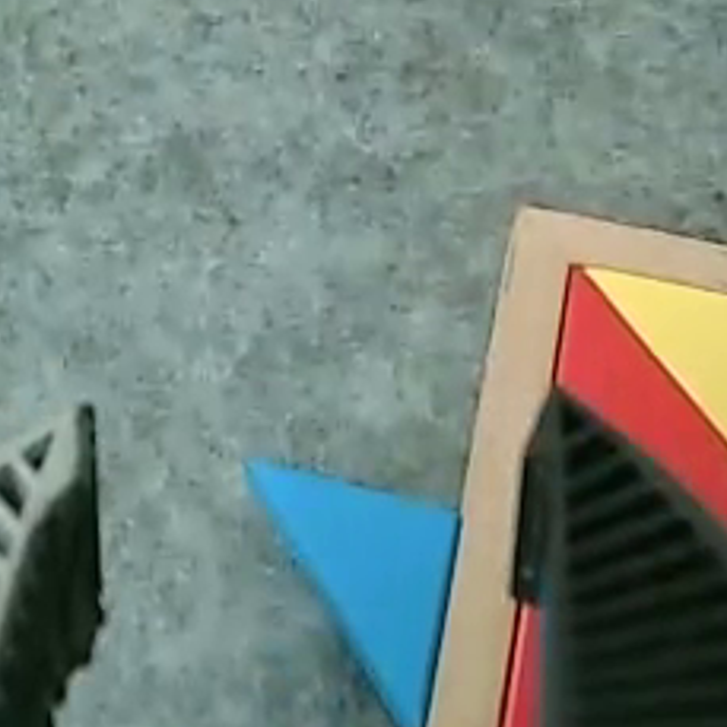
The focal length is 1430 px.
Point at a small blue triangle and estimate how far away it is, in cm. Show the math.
Pixel: (369, 550)
Opposite edges: (329, 604), (456, 526)
Span in pixels = √((456 − 329)² + (604 − 526)²) = 149 px
Physical span ≈ 2.3 cm
Distance from the camera = focal length × physical span ÷ span in pixels = 1430 × 2.3 ÷ 149 = 22.1 cm
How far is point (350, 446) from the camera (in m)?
0.232
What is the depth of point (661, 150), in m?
0.263
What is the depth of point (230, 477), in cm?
22.9
